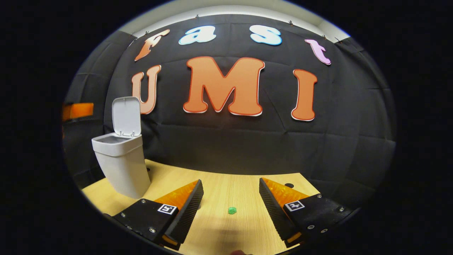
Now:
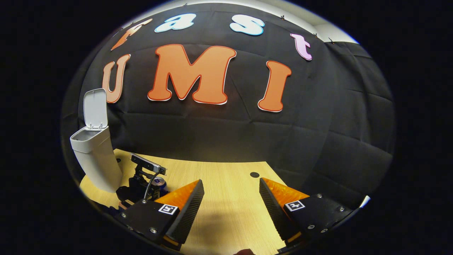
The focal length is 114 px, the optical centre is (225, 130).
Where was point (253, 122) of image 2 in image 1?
[288, 132]
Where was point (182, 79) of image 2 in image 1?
[217, 91]
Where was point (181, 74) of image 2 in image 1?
[216, 87]
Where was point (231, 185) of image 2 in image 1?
hidden
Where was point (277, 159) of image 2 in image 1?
[311, 170]
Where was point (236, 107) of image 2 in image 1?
[271, 118]
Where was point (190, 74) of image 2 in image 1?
[225, 86]
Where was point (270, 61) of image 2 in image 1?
[296, 70]
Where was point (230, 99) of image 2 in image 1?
[265, 110]
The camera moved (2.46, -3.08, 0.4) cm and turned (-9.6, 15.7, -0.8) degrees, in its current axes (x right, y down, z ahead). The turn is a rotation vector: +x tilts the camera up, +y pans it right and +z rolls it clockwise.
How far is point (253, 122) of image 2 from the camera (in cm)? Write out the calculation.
In image 1: (288, 132)
Lens distortion: too large to triangulate
Estimated depth ≈ 58.9 cm
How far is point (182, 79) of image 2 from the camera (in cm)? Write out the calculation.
In image 1: (217, 91)
Lens distortion: too large to triangulate
Estimated depth ≈ 41.9 cm
